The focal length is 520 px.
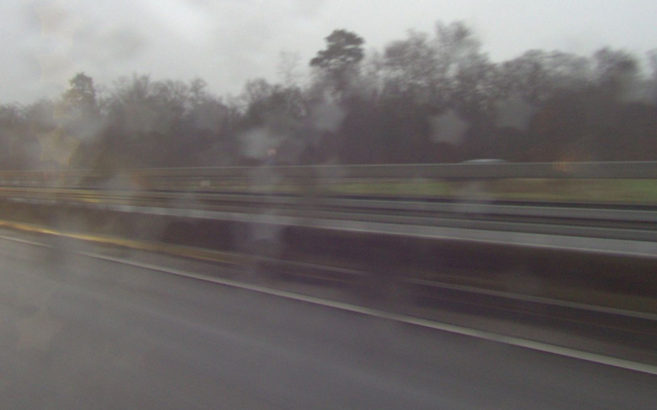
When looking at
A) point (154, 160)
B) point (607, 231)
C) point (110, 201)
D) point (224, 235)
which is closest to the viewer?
point (607, 231)

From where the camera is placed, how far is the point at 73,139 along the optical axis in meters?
63.7

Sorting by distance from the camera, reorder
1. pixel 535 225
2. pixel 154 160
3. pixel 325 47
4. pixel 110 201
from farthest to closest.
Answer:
pixel 154 160 > pixel 110 201 > pixel 535 225 > pixel 325 47

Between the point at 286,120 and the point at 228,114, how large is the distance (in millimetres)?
17227

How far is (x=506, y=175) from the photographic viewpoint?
661 cm

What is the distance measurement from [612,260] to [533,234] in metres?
0.93

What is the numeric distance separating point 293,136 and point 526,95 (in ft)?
164

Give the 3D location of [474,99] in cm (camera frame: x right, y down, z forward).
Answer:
(187, -133, 674)

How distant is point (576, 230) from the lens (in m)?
6.04

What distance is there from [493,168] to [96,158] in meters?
70.8

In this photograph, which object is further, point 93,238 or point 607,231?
point 93,238

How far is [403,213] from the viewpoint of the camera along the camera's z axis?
728cm

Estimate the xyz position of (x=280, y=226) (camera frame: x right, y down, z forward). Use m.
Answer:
(-0.92, 0.39, 9.76)

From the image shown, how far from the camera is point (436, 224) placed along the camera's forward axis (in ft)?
23.1

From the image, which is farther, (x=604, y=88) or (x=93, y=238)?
(x=93, y=238)

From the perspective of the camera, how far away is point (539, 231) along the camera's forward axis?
20.5 feet

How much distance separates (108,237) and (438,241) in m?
6.55

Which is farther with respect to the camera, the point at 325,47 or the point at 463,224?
the point at 463,224

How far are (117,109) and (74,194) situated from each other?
209 ft

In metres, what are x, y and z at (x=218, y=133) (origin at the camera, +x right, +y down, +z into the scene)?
(-14.44, -9.07, 66.84)

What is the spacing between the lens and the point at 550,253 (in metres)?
6.29

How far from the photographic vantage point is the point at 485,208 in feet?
21.8

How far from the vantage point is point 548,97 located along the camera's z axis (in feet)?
20.6
